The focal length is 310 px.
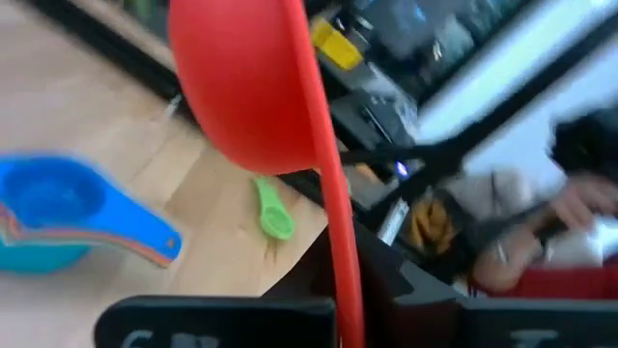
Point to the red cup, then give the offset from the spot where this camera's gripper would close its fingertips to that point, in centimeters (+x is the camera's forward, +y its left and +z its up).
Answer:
[256,88], offset (-2.9, 2.4, 4.2)

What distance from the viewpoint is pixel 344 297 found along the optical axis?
6.5 centimetres

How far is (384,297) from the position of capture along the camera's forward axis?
6.2cm

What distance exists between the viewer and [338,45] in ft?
2.810

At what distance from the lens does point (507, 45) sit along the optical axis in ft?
8.618

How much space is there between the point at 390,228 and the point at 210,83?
53.4 centimetres

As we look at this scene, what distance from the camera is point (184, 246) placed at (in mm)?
344

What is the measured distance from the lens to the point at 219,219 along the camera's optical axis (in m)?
0.405

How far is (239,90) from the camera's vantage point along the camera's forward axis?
82mm

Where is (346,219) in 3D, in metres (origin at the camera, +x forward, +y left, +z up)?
(0.069, -0.008, -0.009)

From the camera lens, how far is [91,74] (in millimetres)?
419

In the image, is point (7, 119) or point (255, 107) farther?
point (7, 119)

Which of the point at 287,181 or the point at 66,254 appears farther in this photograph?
the point at 287,181

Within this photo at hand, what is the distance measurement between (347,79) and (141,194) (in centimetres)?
66.7

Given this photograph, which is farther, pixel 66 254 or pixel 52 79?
pixel 52 79

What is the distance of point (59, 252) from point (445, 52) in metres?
3.398

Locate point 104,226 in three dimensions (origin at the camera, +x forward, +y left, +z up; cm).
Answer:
(23.5, 15.7, -3.7)

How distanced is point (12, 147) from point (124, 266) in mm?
153
